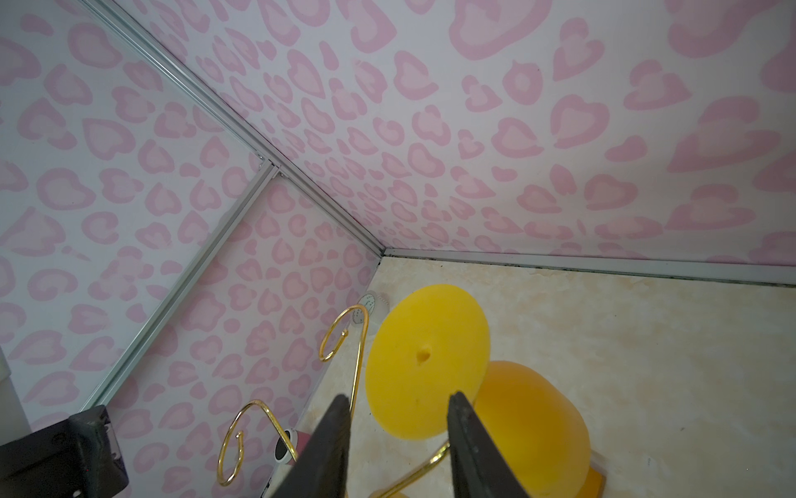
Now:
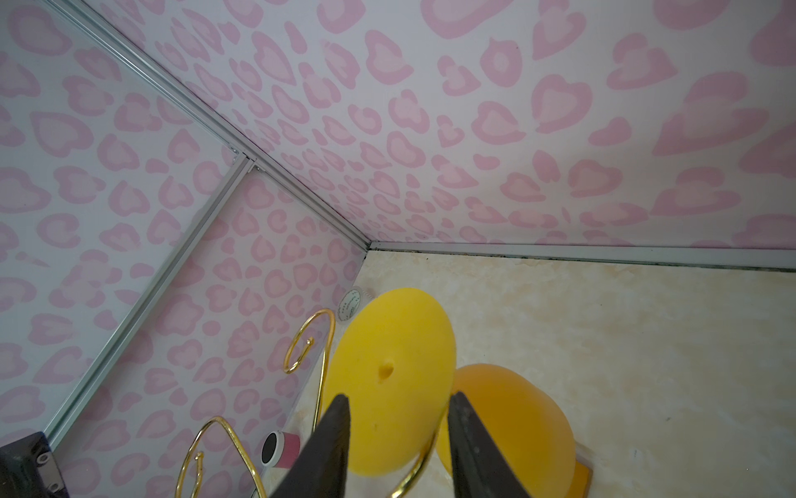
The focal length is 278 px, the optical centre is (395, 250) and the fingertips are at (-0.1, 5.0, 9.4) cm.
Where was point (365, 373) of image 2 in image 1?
[404, 357]
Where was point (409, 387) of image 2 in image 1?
[446, 371]
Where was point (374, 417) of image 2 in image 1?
[415, 393]
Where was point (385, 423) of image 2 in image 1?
[426, 398]
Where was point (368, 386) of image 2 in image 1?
[407, 368]
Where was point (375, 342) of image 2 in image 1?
[413, 330]
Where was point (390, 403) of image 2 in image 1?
[429, 383]
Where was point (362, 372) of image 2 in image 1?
[401, 356]
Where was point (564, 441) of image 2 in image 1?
[580, 443]
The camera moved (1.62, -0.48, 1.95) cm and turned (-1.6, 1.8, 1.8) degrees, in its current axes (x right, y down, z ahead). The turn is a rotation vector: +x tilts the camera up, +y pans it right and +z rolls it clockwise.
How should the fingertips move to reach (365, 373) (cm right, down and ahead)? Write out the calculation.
Match in image 1: (404, 357)
Lens distortion: small
Without the rotation = (404, 357) rotated by (1.6, -1.8, -1.8) degrees = (398, 348)
Parallax in x = 398 - 365 = 33 px
Pixels from centre = 398 - 395 = 3 px
Depth = (focal length * move right - pixels from centre * move ahead) / parallax = (278 * 1.62 - 3 * 1.95) / 33 = (450.36 - 5.85) / 33 = 444.51 / 33 = 13.5 cm
Right of the camera ~ -1.4 cm
Down from the camera ~ 5.6 cm
Offset = (right, down, depth) - fingertips = (-1.4, 5.6, 13.5) - (-0.1, 5.0, 9.4) = (-1.3, 0.6, 4.1) cm
Between the fingers? no
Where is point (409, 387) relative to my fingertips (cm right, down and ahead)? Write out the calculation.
Match in image 1: (446, 371)
Lens distortion: small
Without the rotation = (446, 371) rotated by (1.6, -1.8, -1.8) degrees = (440, 360)
Parallax in x = 440 - 409 = 31 px
Pixels from centre = 440 - 395 = 45 px
Depth = (focal length * move right - pixels from centre * move ahead) / parallax = (278 * 1.62 - 45 * 1.95) / 31 = (450.36 - 87.75) / 31 = 362.61 / 31 = 11.7 cm
Right of the camera ~ 0.6 cm
Down from the camera ~ 5.4 cm
Offset = (right, down, depth) - fingertips = (0.6, 5.4, 11.7) - (-0.1, 5.0, 9.4) = (0.7, 0.4, 2.3) cm
Between the fingers? no
